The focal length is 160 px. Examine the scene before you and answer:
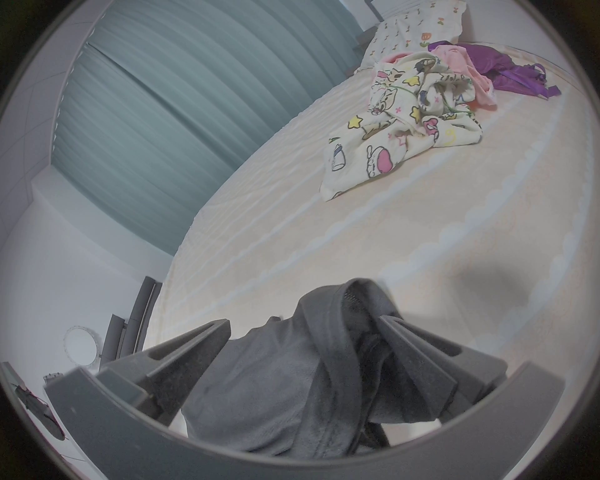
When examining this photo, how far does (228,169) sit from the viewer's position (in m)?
1.374

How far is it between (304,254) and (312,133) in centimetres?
41.6

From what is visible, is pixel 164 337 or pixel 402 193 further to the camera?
pixel 164 337

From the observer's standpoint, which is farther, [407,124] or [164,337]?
[164,337]

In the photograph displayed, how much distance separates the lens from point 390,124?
157mm

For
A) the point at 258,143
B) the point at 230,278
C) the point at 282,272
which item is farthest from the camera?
the point at 258,143

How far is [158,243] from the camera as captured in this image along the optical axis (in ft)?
6.038

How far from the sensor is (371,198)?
0.552ft

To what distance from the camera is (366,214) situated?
6.37 inches

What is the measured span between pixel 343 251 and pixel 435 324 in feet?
0.330

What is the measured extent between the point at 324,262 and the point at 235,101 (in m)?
1.482

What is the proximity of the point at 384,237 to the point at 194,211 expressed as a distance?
199.1 centimetres

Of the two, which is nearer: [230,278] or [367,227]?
[367,227]

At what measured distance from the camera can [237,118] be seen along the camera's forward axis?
42.52 inches

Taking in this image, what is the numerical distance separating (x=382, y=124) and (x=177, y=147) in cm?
169.9

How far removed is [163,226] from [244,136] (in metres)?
1.519

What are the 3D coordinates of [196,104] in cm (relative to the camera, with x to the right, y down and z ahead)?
(-83.3, -109.4, 92.4)

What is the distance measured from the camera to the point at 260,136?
1219 millimetres

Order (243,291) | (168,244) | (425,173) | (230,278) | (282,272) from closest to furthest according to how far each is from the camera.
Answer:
(425,173), (282,272), (243,291), (230,278), (168,244)

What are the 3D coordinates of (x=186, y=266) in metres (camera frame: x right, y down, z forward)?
(-0.459, 0.104, 0.573)

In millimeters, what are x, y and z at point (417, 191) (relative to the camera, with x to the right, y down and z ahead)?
(116, -49, 134)

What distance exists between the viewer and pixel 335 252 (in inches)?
6.46

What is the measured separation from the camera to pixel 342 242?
16.4 cm
